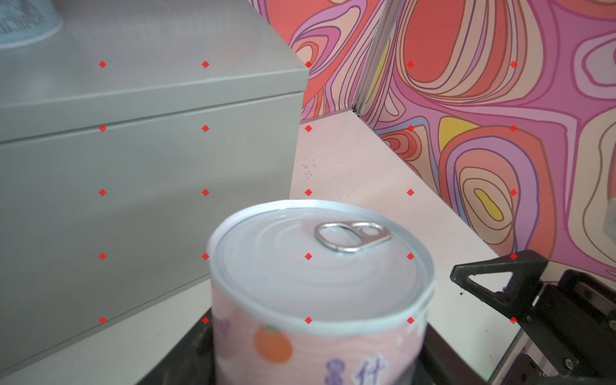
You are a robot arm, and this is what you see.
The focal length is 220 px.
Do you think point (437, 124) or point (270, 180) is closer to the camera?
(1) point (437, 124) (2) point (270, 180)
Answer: (2)
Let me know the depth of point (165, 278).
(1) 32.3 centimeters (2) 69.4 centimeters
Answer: (1)
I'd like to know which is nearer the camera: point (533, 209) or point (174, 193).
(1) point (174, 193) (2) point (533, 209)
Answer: (1)
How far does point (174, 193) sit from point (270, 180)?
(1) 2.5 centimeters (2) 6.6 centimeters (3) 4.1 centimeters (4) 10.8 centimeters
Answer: (4)
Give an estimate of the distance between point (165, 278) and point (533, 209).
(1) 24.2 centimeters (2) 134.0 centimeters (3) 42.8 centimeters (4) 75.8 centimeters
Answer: (4)
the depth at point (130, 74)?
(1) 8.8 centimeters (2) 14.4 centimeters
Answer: (2)
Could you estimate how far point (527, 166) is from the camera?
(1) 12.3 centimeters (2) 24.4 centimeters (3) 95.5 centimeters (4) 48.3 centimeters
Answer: (4)
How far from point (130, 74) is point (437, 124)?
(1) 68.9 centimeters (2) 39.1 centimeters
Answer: (1)
